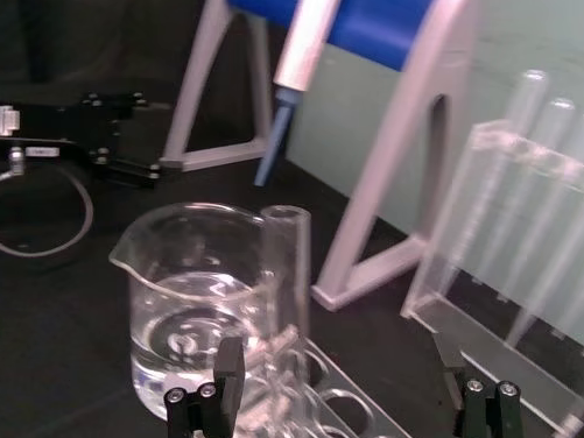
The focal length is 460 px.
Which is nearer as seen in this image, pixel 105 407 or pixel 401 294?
pixel 105 407

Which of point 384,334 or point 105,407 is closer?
point 105,407

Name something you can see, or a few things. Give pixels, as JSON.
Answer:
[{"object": "test tube", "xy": [282, 261]}]

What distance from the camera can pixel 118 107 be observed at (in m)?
0.43

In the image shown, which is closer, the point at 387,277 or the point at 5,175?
the point at 5,175

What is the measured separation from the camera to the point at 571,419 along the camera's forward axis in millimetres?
342

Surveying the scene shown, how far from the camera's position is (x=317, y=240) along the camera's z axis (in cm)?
51.9

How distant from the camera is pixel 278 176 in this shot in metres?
0.62

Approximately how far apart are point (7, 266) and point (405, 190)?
0.70 metres

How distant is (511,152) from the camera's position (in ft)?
1.06

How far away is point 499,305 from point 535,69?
0.40 m

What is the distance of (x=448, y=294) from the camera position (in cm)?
46.3

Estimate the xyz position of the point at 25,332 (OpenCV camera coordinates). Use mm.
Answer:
(-199, 85, 348)

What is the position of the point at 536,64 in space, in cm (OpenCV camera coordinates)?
(36.4, -23.0, 66.1)

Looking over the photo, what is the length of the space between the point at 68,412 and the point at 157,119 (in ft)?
1.63

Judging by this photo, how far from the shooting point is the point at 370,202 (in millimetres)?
375

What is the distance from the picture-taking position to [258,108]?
0.63 m

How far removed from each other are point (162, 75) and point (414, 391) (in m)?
0.73
